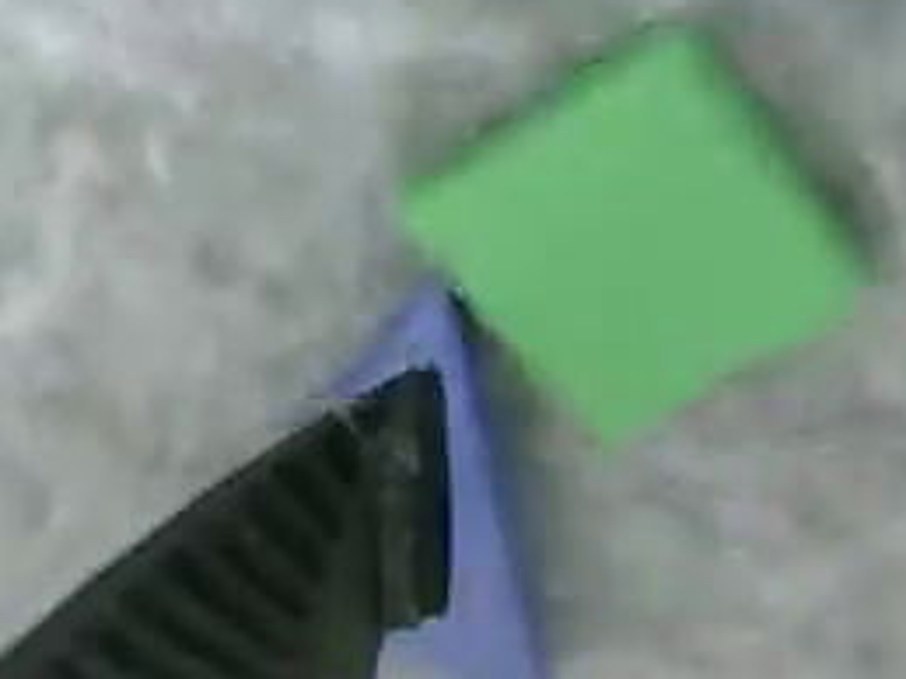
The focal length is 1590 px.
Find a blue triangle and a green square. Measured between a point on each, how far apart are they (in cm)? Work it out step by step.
Blue triangle: pixel (480, 645), depth: about 19.1 cm
Green square: pixel (641, 243), depth: about 16.3 cm
Difference in the image plane: about 5.3 cm
Depth difference = 19.1 - 16.3 = 2.8 cm
Distance = sqrt(difference in the image plane^2 + depth difference^2) = sqrt(5.3^2 + 2.8^2) = 6.0 cm
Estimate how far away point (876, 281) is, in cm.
17.0
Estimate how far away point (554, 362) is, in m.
0.171
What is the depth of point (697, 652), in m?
0.198
